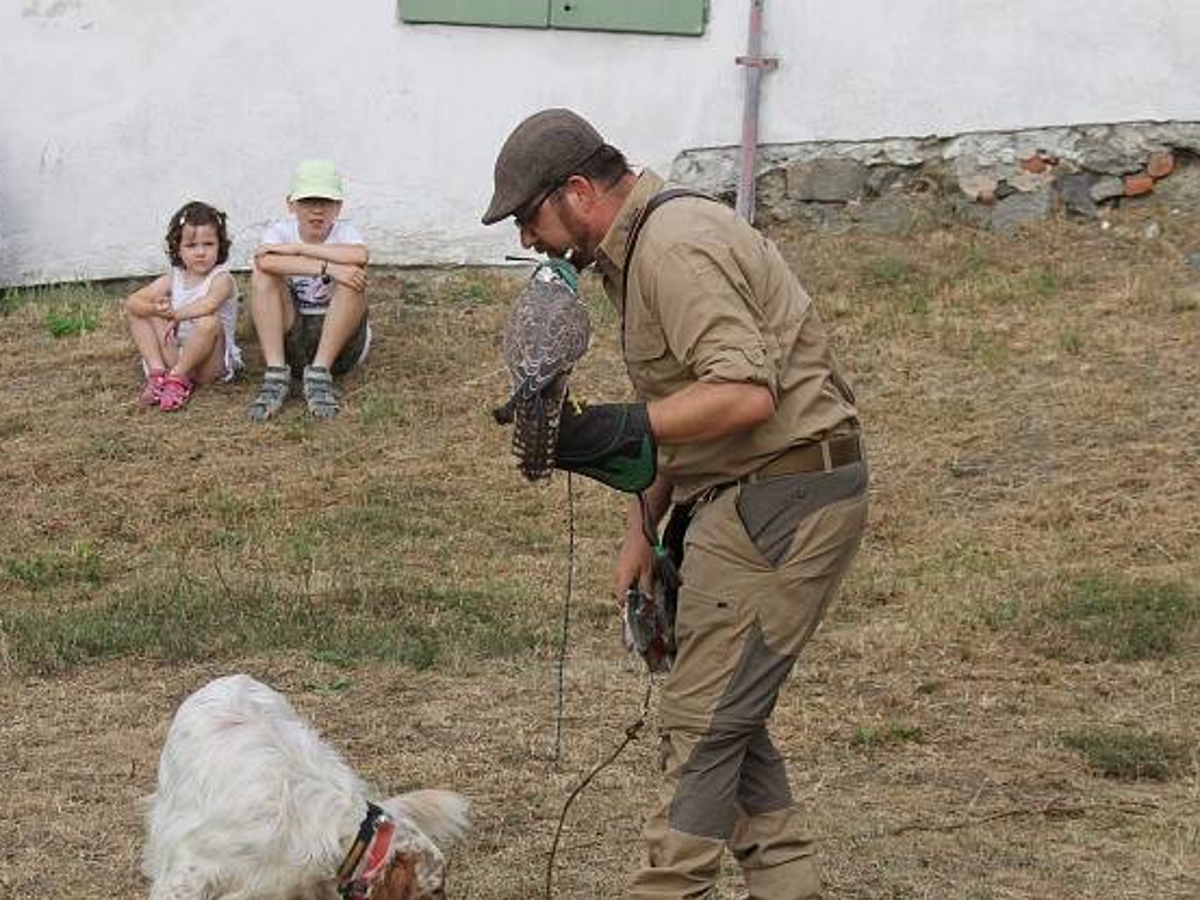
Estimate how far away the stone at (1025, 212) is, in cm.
1346.1
